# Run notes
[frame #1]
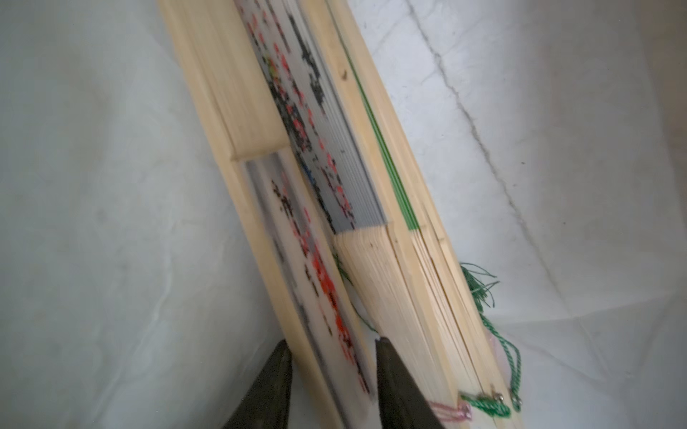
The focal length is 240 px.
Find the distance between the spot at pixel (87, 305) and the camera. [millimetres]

62 mm

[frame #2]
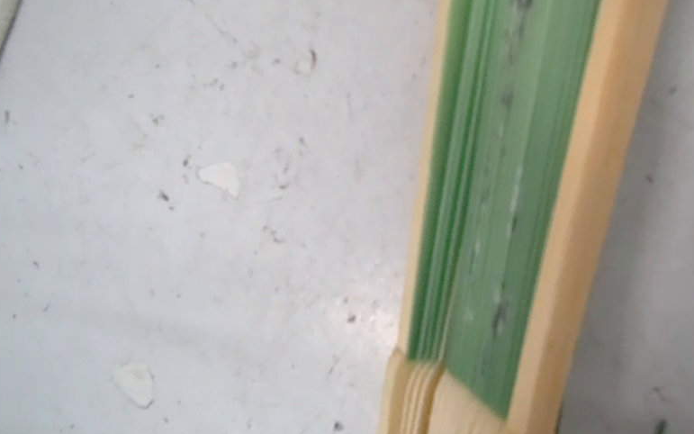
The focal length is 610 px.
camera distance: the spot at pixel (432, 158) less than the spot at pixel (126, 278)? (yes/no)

Yes

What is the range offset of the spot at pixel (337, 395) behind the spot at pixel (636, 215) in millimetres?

29 mm

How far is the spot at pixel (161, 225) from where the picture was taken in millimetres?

122 mm

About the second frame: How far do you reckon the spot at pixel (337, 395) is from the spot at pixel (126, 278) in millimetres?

49 mm

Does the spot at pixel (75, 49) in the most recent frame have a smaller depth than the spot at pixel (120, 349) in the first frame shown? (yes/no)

No

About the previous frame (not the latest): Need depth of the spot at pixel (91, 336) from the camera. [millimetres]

62 mm

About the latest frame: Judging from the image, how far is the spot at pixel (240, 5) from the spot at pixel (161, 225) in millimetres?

41 mm

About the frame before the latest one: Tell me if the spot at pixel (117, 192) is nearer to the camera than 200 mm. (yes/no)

Yes

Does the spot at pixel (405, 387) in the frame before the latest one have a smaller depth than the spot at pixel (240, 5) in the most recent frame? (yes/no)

Yes

